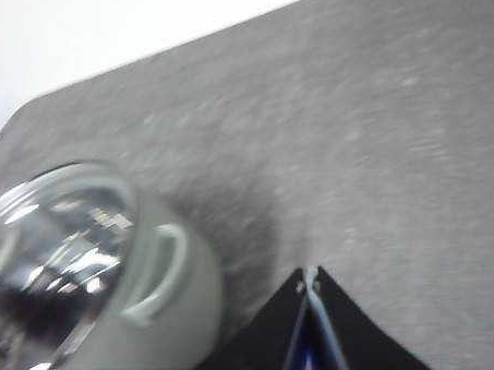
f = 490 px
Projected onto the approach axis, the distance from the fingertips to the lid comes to 30.0 centimetres.
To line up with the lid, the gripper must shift left.
